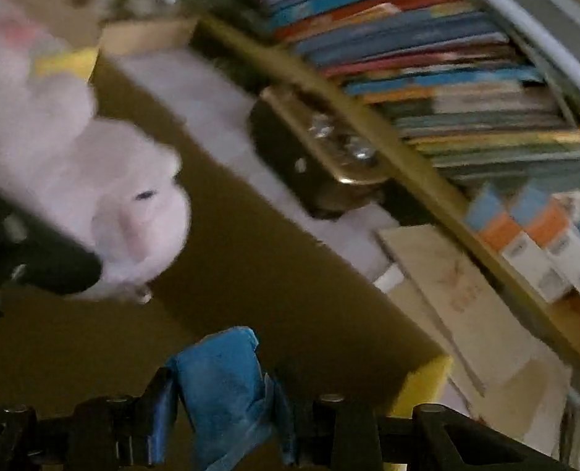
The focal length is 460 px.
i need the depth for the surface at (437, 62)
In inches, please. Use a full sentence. Judging by eye, the surface at (437, 62) is 18.4 in from the camera.
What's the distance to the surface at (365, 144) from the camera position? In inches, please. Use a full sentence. The z-distance from the camera to the surface at (365, 144) is 16.0 in.
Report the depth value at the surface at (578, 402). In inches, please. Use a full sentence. In camera coordinates, the surface at (578, 402) has a depth of 15.6 in.
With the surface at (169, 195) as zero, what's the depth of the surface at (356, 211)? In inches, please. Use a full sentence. The depth gap between the surface at (169, 195) and the farther surface at (356, 211) is 11.8 in.
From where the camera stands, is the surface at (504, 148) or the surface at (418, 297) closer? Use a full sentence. When the surface at (504, 148) and the surface at (418, 297) are compared by distance to the camera, the closer is the surface at (418, 297).
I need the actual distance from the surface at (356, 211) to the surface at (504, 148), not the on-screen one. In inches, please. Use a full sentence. Between the surface at (356, 211) and the surface at (504, 148), the distance is 7.5 in.
